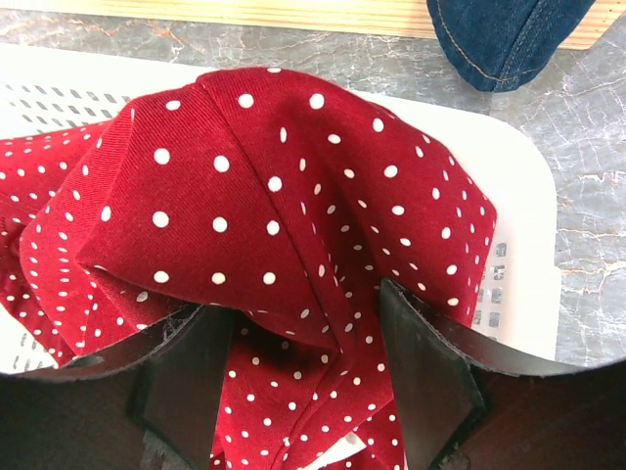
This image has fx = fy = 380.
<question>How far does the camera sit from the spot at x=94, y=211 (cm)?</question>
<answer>12.0 cm</answer>
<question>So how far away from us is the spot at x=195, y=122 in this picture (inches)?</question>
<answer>3.5 in</answer>
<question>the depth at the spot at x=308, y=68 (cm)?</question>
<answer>30.0 cm</answer>
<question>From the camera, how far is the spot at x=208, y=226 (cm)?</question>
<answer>9.6 cm</answer>
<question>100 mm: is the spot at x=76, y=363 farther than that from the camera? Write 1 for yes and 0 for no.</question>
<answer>0</answer>
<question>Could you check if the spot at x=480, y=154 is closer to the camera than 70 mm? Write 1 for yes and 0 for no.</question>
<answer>0</answer>
